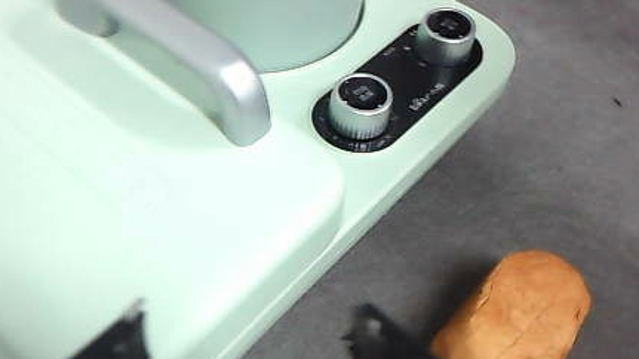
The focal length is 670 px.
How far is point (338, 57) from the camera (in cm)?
40.9
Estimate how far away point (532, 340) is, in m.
0.294
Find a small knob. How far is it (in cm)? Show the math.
Location: (361, 100)
Edges: (361, 73), (361, 140)
Size in pixels = 140 - 73 = 67 px
Physical size ≈ 3.7 cm
Depth = focal length * physical size / size in pixels = 670 * 3.7 / 67 = 37.0 cm
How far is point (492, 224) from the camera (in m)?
0.406
